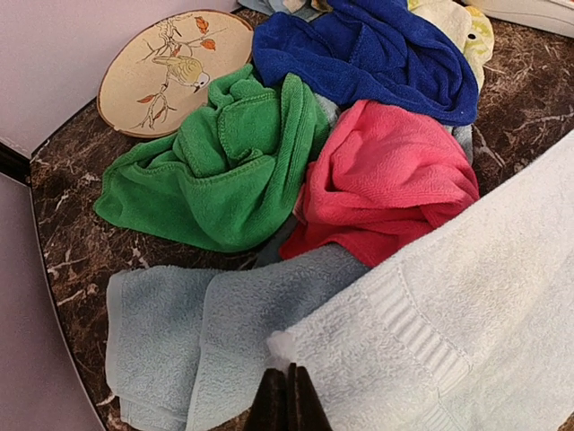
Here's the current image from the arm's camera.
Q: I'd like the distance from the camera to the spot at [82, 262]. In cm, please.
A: About 28.1 centimeters.
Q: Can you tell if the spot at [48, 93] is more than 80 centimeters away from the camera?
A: No.
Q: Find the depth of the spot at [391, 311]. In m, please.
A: About 0.123 meters.
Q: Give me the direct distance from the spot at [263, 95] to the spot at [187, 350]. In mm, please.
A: About 217 millimeters.
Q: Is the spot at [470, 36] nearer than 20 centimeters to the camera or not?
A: No.
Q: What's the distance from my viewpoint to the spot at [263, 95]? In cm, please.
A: About 23.9 centimeters.
